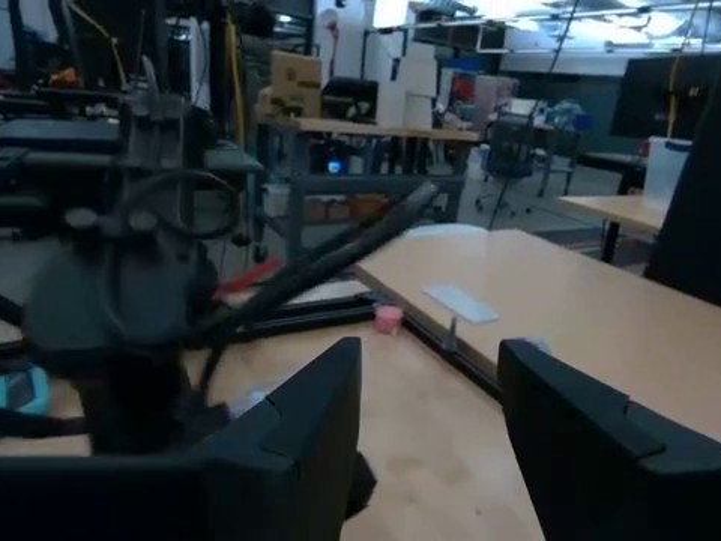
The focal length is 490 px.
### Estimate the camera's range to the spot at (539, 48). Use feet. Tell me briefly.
16.9 feet, roughly.

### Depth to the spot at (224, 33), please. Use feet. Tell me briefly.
4.8 feet, roughly.

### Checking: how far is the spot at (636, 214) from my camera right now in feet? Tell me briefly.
Close to 5.8 feet.

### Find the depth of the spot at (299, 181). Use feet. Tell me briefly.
8.6 feet or so.

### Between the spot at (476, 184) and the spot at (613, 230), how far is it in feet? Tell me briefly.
7.3 feet

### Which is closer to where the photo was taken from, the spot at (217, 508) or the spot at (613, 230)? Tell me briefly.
The spot at (217, 508).

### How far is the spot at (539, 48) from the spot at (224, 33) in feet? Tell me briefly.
Around 15.4 feet.

